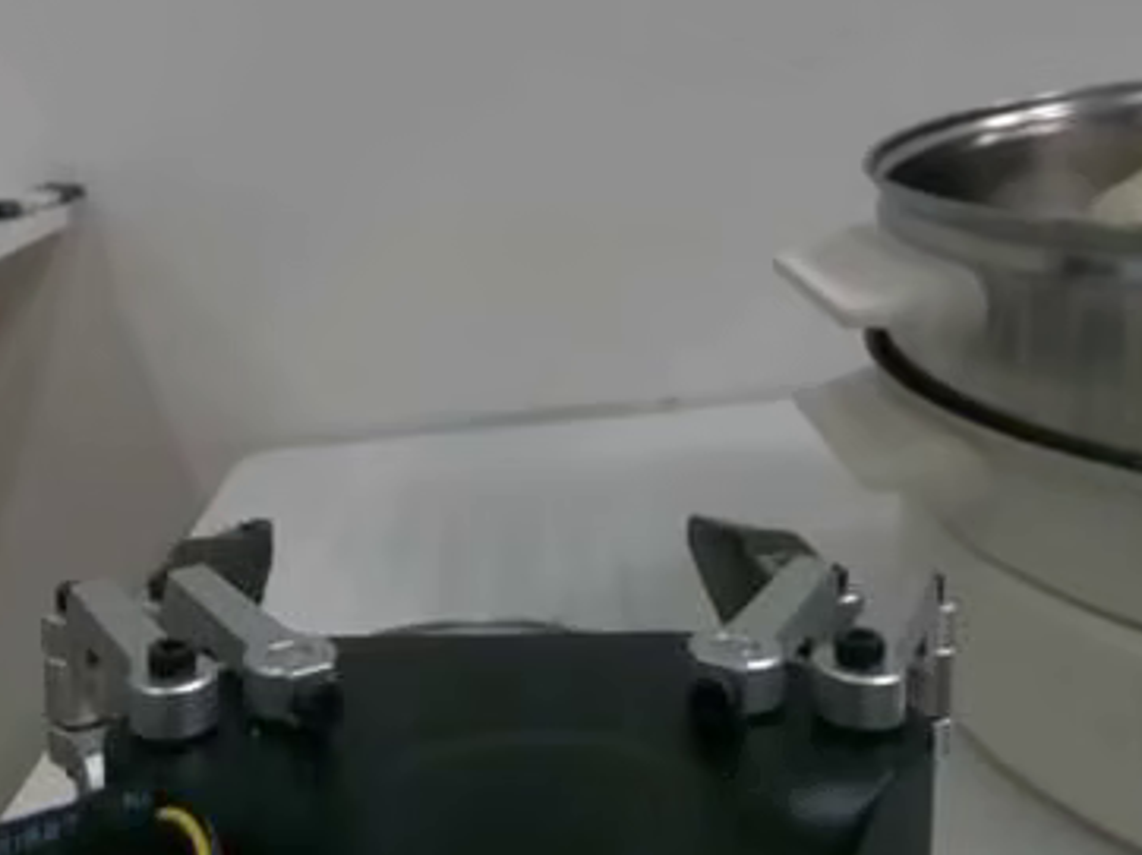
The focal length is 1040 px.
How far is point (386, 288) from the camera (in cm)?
76.2
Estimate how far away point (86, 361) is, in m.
0.805
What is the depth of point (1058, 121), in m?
0.477
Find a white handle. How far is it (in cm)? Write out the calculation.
Location: (878, 285)
Opposite edges: (783, 276), (973, 276)
Apparent size = 973 - 783 = 190 px
Real size: about 6.5 cm
Depth = focal length * real size / apparent size = 1040 * 6.5 / 190 = 35.6 cm
